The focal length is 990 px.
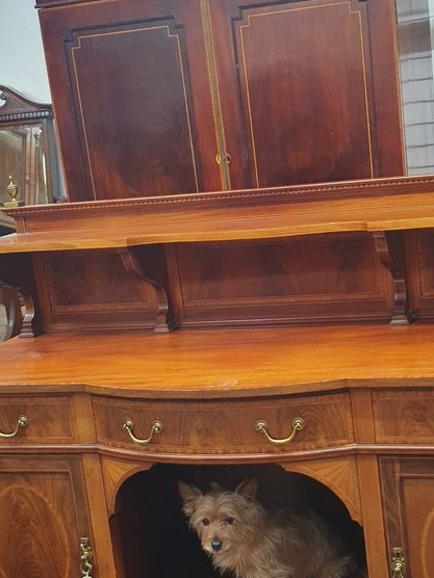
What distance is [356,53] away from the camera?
10.4 ft

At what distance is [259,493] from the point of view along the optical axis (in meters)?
2.85

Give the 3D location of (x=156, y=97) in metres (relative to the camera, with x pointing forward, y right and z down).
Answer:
(3.41, -0.20, -0.65)

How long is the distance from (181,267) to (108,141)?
34.0 inches

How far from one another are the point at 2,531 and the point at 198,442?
623 mm

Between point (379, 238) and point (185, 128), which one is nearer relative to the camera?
point (379, 238)

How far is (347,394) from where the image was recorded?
2.11 m

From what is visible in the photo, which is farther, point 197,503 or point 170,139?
point 170,139

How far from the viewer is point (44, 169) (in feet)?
14.7

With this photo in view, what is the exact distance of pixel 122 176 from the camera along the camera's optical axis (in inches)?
137

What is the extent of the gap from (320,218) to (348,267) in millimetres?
160

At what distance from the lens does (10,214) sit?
9.63 ft

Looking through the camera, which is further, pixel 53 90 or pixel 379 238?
pixel 53 90

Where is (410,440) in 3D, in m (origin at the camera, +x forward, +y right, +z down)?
(2.08, 0.41, 0.32)

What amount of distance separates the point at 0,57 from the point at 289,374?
314cm

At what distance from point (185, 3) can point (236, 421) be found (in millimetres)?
1681

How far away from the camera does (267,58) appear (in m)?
3.28

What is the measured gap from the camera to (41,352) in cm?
269

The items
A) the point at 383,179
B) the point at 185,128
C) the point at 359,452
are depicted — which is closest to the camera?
the point at 359,452

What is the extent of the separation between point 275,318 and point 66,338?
0.62 m

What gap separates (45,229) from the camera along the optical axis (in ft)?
9.57

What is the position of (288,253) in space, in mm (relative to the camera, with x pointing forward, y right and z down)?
(2662, 193, -96)

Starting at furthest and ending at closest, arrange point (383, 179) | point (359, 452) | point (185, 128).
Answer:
point (185, 128) > point (383, 179) > point (359, 452)
